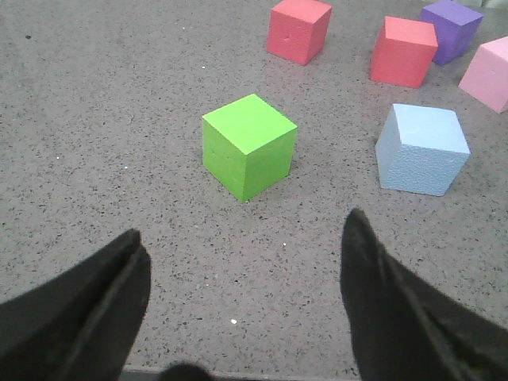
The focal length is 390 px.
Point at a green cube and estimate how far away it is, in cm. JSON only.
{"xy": [249, 138], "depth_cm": 32.0}
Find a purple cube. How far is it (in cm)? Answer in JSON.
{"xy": [456, 21], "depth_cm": 50.6}
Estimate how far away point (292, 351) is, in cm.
26.7
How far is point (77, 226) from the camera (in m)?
0.322
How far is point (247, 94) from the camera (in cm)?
46.5
